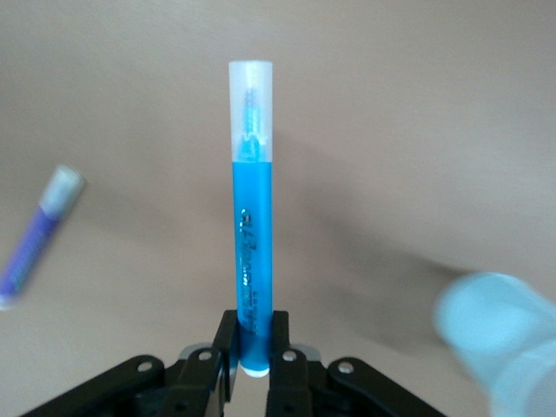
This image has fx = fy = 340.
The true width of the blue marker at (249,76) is 14 mm.
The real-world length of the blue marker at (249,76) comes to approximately 125 mm.
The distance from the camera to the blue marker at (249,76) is 113 mm.
